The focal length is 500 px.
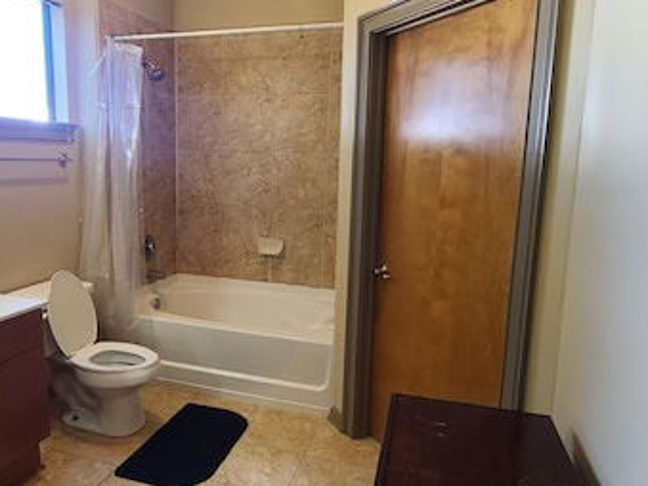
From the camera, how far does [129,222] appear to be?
9.65ft

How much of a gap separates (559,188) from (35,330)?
77.5 inches

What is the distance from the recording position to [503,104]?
69.6 inches

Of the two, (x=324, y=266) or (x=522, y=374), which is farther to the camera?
(x=324, y=266)

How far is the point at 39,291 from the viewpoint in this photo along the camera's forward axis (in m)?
2.46

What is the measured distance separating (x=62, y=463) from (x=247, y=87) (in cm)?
254

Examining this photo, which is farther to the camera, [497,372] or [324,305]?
[324,305]

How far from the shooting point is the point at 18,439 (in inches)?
75.6

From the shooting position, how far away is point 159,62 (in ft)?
11.0

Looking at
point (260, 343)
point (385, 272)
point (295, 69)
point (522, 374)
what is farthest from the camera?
point (295, 69)

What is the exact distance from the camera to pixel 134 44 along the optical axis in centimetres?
303

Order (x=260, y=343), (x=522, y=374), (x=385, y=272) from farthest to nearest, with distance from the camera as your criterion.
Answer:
(x=260, y=343) > (x=385, y=272) > (x=522, y=374)

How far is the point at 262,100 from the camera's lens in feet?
11.3

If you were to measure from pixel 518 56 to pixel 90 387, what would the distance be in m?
2.29

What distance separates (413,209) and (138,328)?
1864mm

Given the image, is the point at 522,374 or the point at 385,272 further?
the point at 385,272

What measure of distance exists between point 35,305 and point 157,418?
1.02 meters

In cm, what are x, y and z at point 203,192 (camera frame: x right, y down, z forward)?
(-91, -38, 365)

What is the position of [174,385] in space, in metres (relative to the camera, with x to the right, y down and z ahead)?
(-0.93, 0.88, 3.03)

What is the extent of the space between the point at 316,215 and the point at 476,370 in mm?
1774

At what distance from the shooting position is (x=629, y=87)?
1091 mm

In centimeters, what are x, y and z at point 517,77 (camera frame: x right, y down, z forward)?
(61, -54, 171)

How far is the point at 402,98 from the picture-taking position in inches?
85.9
